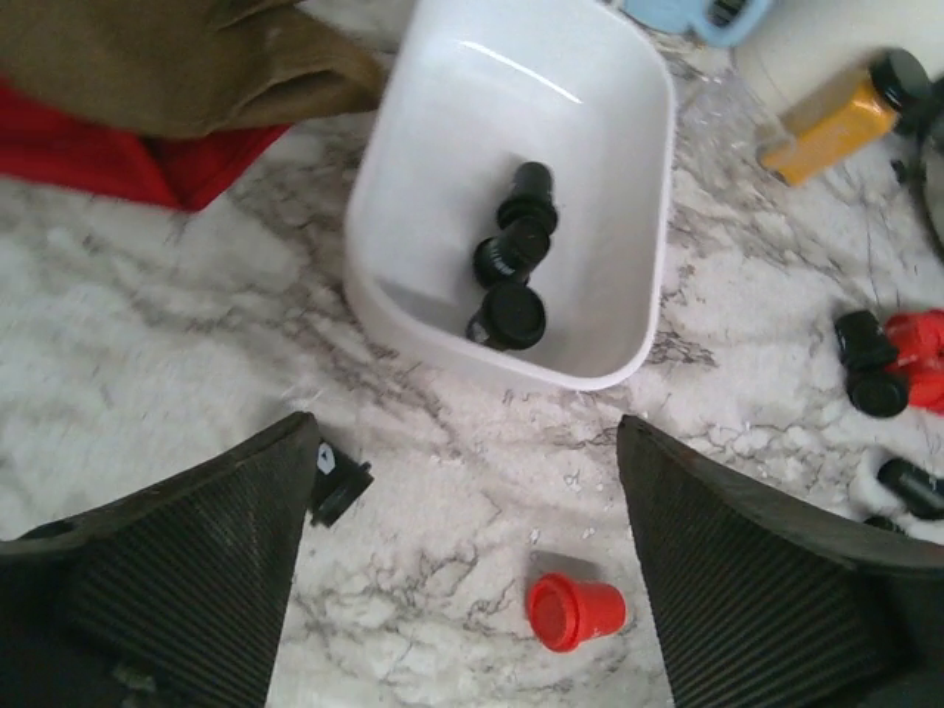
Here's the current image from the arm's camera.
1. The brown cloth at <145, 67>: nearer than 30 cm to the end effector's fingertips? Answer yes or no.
Yes
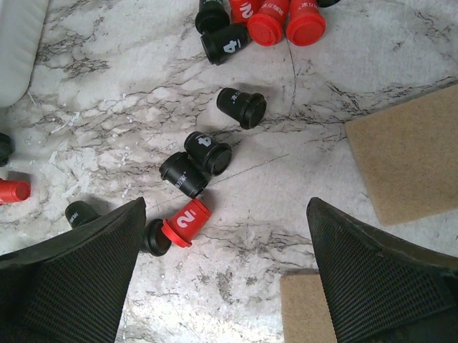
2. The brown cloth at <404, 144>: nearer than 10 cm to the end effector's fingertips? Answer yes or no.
No
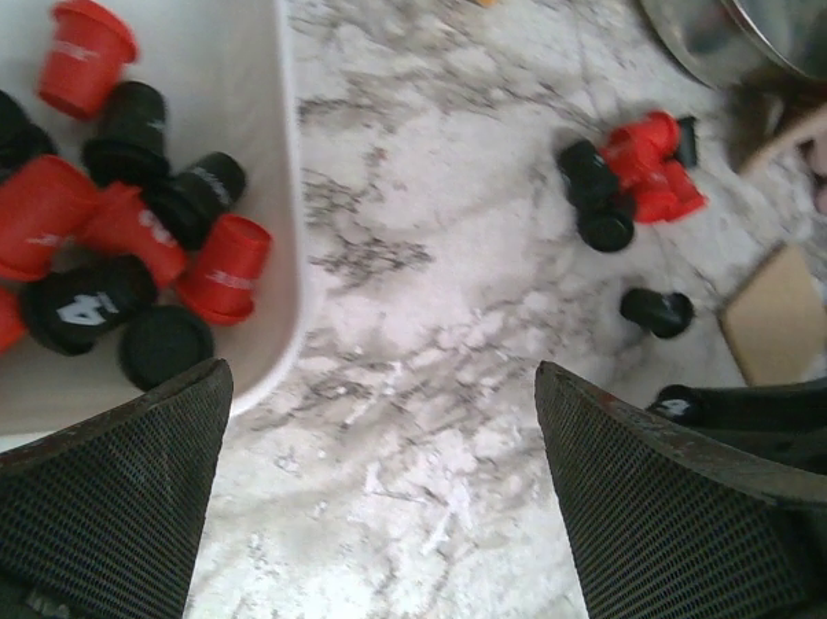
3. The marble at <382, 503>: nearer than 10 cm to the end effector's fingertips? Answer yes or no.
No
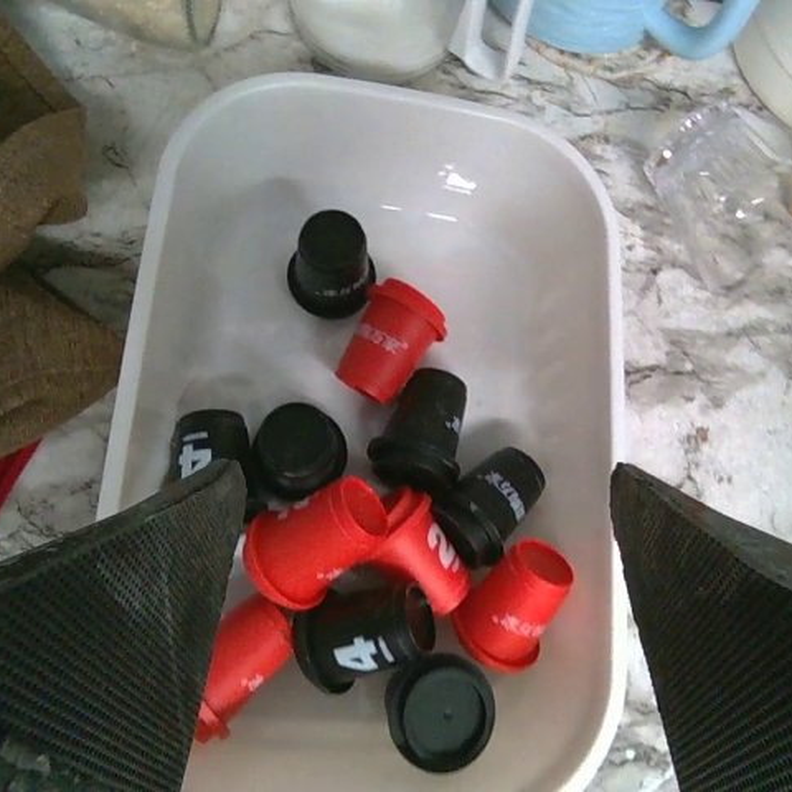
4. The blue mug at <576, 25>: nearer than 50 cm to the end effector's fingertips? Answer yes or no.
Yes
